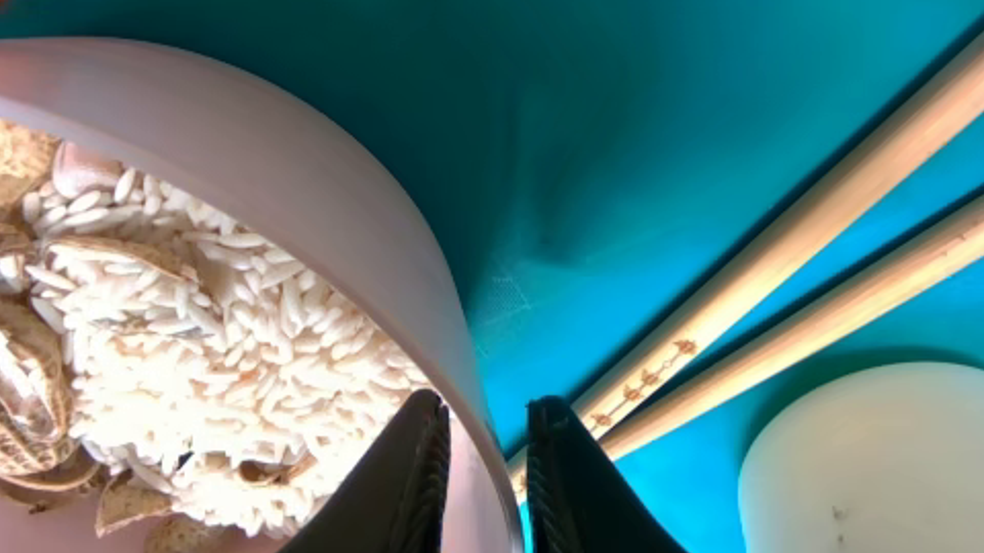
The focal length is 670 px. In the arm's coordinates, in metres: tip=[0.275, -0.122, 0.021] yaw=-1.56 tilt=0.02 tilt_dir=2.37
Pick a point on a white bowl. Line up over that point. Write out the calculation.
White bowl: at (162, 107)
Where the gripper would land: (487, 314)
Error right in the picture ≈ -0.035 m
Error up in the picture ≈ 0.047 m
Picture right, in the arm's axes = (cos(yaw), sin(yaw)) = (cos(-1.56), sin(-1.56)) = (0.011, -1.000)
Picture up, in the arm's axes = (-sin(yaw), cos(yaw)) = (1.000, 0.011)
Move = error right × picture right + error up × picture up = -0.035 × (0.011, -1.000) + 0.047 × (1.000, 0.011) = (0.047, 0.036) m
Target = tip + move = (0.275, -0.122) + (0.047, 0.036) = (0.322, -0.086) m
Distance to move = √(0.047² + 0.036²) = 0.059 m
Lined up before the move (within 0.02 m)? 0.059 ≥ 0.02, so no
